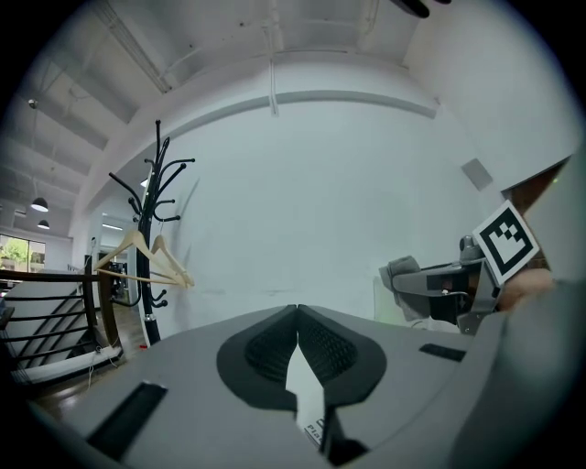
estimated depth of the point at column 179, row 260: 58 centimeters
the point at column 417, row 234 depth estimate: 51 centimeters
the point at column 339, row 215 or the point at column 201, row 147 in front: the point at column 339, row 215
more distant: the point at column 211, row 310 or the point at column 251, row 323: the point at column 211, row 310
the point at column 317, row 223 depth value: 55 centimeters
